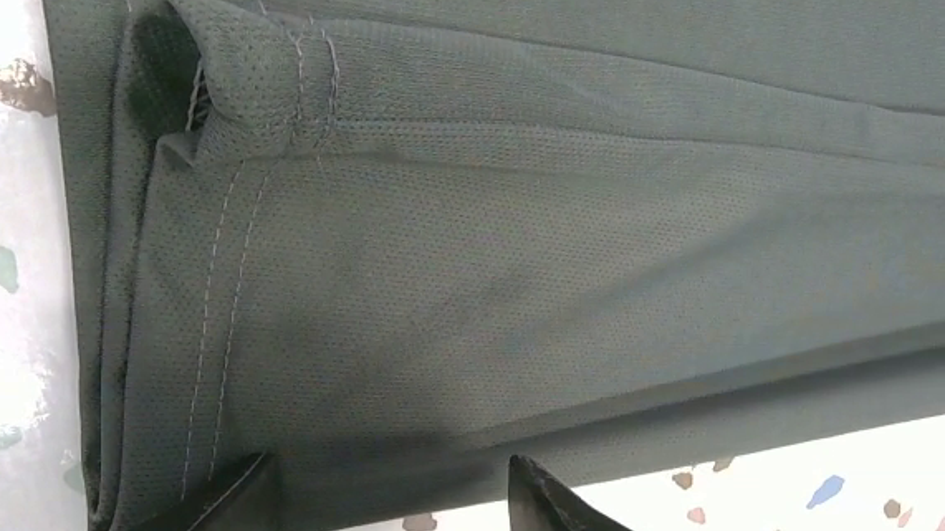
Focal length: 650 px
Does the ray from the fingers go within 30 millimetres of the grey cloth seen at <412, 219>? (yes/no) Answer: no
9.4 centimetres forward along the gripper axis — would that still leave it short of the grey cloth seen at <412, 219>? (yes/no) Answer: no
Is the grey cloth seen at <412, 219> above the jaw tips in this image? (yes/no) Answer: yes
